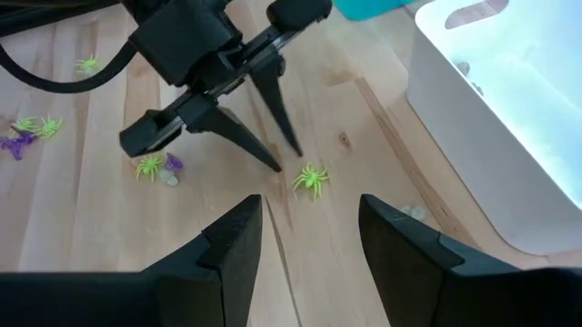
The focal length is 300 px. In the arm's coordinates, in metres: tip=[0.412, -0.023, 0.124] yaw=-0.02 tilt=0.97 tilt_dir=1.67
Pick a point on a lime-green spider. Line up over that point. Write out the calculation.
Lime-green spider: at (312, 177)
Where the gripper would land: (334, 284)
Gap right in the image ≈ -0.012 m
Gap up in the image ≈ 0.087 m
Image right, in the arm's axes = (cos(yaw), sin(yaw)) = (cos(-0.02), sin(-0.02)) = (1.000, -0.020)
Image up, in the arm's axes = (-sin(yaw), cos(yaw)) = (0.020, 1.000)
Move = gap right * image right + gap up * image up = -0.012 * (1.000, -0.020) + 0.087 * (0.020, 1.000) = (-0.010, 0.087) m
New position = tip + move = (0.412, -0.023) + (-0.010, 0.087) = (0.402, 0.064) m
Length of the move = sqrt((-0.010)^2 + 0.087^2) = 0.088 m
Lined up before the move (within 0.02 m)? 0.088 >= 0.02, so no
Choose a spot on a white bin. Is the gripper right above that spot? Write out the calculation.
White bin: at (506, 133)
Where the gripper would land: (334, 284)
Gap right in the image ≈ 0.107 m
Gap up in the image ≈ 0.061 m
Image right, in the arm's axes = (cos(yaw), sin(yaw)) = (cos(-0.02), sin(-0.02)) = (1.000, -0.020)
Image up, in the arm's axes = (-sin(yaw), cos(yaw)) = (0.020, 1.000)
Move = gap right * image right + gap up * image up = 0.107 * (1.000, -0.020) + 0.061 * (0.020, 1.000) = (0.108, 0.059) m
New position = tip + move = (0.412, -0.023) + (0.108, 0.059) = (0.520, 0.036) m
Length of the move = sqrt(0.108^2 + 0.059^2) = 0.123 m
Lined up (within 0.02 m)? 0.123 >= 0.02, so no
